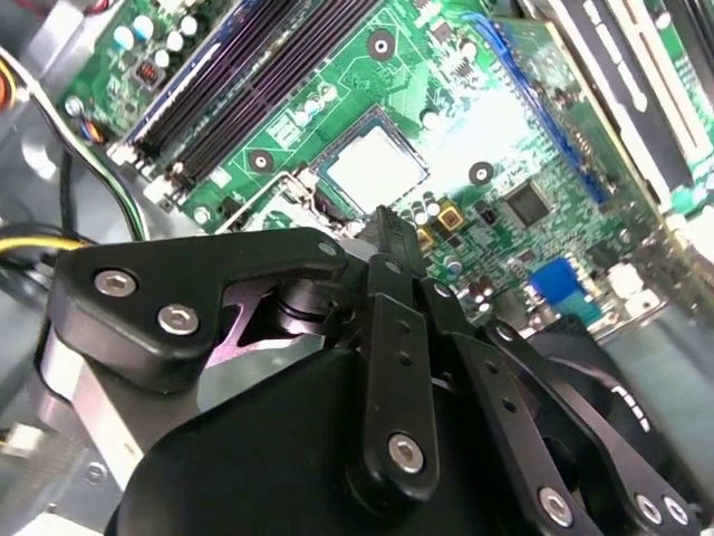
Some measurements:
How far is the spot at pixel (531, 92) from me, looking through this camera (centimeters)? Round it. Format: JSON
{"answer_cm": 18}
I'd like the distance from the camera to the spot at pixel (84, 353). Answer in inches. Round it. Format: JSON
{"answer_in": 3}
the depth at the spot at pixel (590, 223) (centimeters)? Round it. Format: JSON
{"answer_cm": 23}
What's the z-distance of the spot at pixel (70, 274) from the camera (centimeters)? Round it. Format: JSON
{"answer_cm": 7}
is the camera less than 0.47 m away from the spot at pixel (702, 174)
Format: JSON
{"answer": true}
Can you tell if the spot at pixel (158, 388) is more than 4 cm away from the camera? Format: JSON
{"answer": true}
